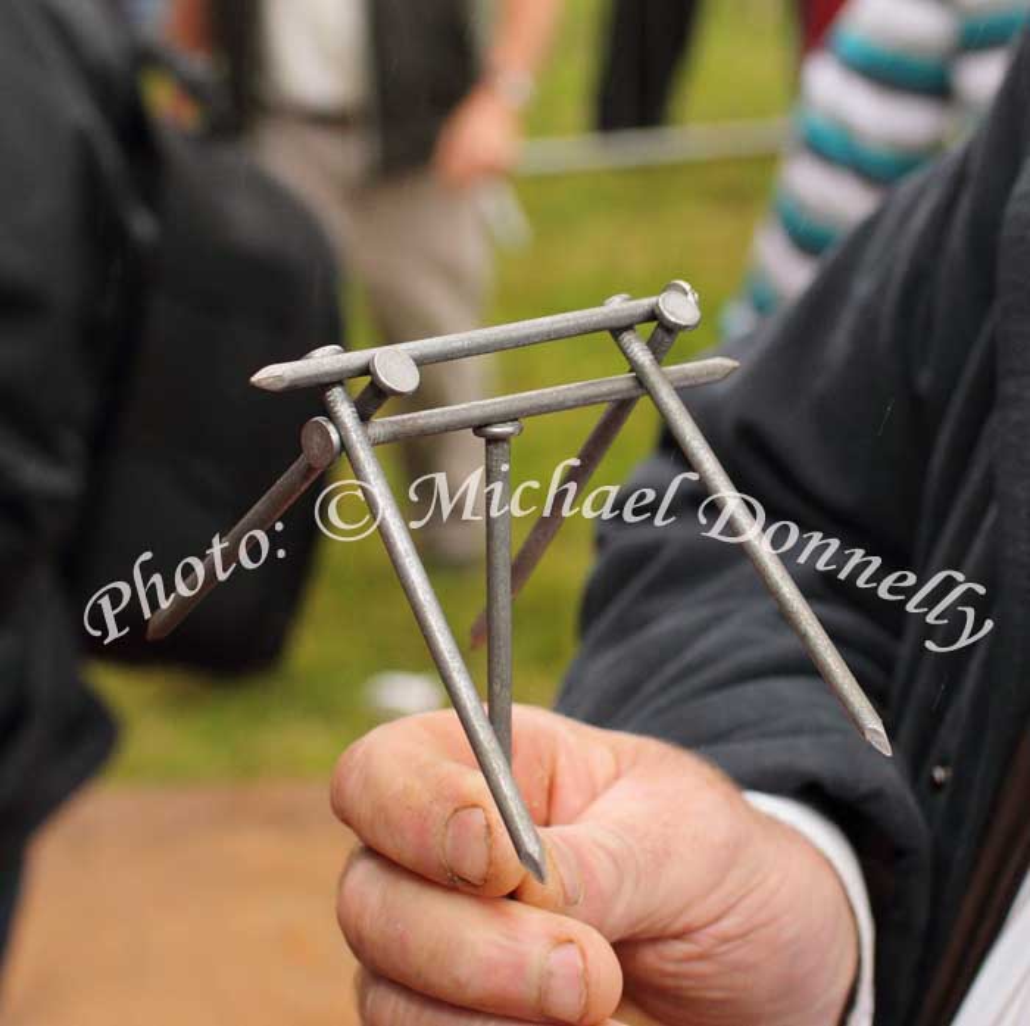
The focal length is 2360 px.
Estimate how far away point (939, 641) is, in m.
2.130
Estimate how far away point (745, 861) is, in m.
1.917
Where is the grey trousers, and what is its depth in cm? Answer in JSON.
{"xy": [400, 270], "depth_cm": 460.2}
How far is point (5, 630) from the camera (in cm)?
349.0
